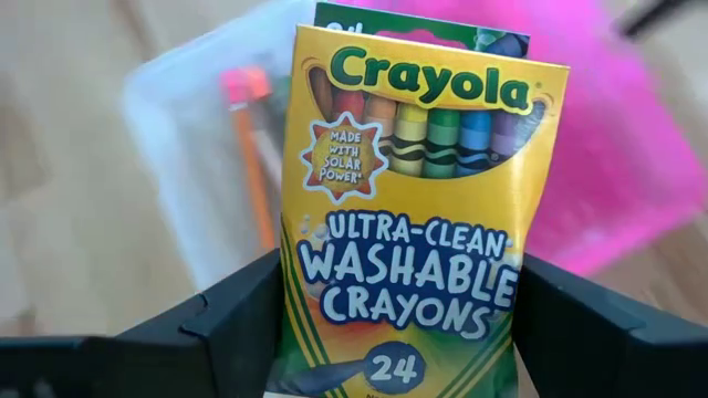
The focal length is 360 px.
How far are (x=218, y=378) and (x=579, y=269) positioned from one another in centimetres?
22.3

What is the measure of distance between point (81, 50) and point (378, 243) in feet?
0.915

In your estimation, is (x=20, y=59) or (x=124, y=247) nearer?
(x=124, y=247)

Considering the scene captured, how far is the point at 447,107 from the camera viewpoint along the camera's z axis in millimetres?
81

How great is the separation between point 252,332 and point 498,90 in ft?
0.251

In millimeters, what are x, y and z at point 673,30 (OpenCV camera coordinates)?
(218, -118, 247)

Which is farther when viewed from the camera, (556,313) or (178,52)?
(178,52)

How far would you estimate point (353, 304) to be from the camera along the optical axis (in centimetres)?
8.2

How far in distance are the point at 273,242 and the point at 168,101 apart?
0.120m

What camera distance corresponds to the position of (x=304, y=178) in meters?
0.083

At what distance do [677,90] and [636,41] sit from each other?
4.3 cm

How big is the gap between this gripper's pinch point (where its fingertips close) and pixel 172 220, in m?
0.173

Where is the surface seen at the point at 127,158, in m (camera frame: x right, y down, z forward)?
(-0.151, -0.027, 0.232)

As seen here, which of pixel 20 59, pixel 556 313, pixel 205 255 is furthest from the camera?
pixel 20 59

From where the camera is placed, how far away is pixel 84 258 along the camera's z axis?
0.221 m

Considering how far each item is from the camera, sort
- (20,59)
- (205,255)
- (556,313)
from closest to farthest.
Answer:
(556,313) < (205,255) < (20,59)

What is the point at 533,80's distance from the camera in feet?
0.267

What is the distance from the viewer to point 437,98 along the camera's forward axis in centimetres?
8.1

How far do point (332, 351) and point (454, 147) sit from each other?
54 millimetres

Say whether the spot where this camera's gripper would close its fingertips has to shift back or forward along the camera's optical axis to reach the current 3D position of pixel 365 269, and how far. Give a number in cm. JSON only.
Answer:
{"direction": "back", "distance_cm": 2.7}

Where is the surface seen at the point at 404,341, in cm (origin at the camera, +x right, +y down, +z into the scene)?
(1.0, 3.2, 8.2)

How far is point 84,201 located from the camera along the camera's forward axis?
22.7 centimetres

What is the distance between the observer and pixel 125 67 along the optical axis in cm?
24.3

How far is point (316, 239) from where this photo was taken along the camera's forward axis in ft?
0.272

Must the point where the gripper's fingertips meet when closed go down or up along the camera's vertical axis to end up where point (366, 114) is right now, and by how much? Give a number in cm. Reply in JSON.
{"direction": "up", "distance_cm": 3.8}

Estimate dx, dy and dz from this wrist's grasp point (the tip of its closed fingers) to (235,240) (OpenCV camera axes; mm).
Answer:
(-88, 7, 114)
